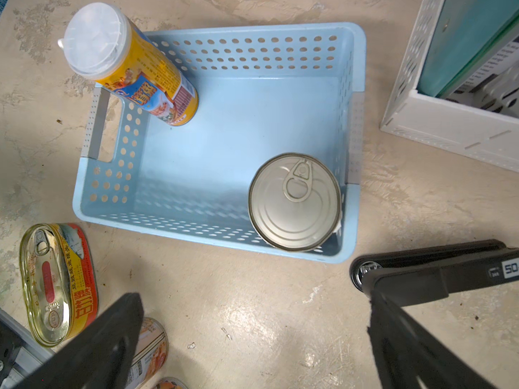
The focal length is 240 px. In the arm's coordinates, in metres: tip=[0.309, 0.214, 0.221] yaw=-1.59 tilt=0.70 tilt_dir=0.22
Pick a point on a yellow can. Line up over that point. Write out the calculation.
Yellow can: pixel (112, 54)
Where the gripper would land: (288, 255)
Offset right in the image ~ -0.139 m
Offset up in the image ~ 0.166 m
Image right, in the arm's axes = (cos(yaw), sin(yaw)) = (cos(-1.59), sin(-1.59)) = (-0.019, -1.000)
Image up, in the arm's axes = (-sin(yaw), cos(yaw)) = (1.000, -0.019)
Move = offset right * image right + offset up * image up = -0.139 * (-0.019, -1.000) + 0.166 * (1.000, -0.019) = (0.169, 0.136) m
New position = tip + move = (0.309, 0.214) + (0.169, 0.136) = (0.478, 0.350) m
Length of the move = sqrt(0.169**2 + 0.136**2) = 0.217 m
Lined up before the move (within 0.02 m)? 0.217 >= 0.02, so no
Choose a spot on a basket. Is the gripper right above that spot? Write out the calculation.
Basket: pixel (278, 79)
Where the gripper would land: (288, 255)
Offset right in the image ~ -0.008 m
Offset up in the image ~ 0.216 m
Image right, in the arm's axes = (cos(yaw), sin(yaw)) = (cos(-1.59), sin(-1.59)) = (-0.019, -1.000)
Image up, in the arm's axes = (-sin(yaw), cos(yaw)) = (1.000, -0.019)
Move = offset right * image right + offset up * image up = -0.008 * (-0.019, -1.000) + 0.216 * (1.000, -0.019) = (0.216, 0.004) m
New position = tip + move = (0.309, 0.214) + (0.216, 0.004) = (0.525, 0.218) m
Length of the move = sqrt(0.216**2 + 0.004**2) = 0.216 m
Lined up (within 0.02 m)? 0.216 >= 0.02, so no
